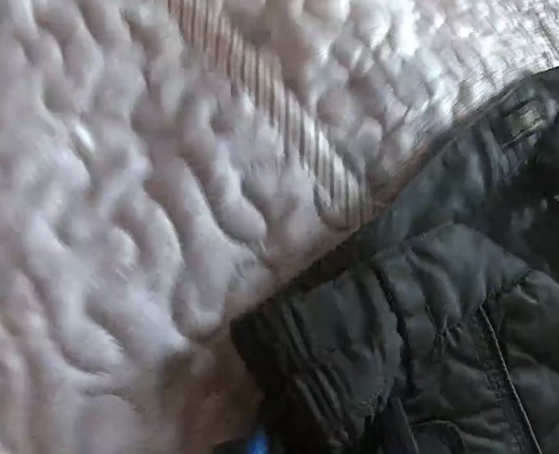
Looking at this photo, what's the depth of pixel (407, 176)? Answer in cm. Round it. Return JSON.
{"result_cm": 16}

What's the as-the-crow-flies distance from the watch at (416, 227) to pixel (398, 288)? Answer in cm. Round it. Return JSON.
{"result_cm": null}

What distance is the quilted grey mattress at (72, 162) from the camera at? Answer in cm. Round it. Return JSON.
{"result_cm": 12}

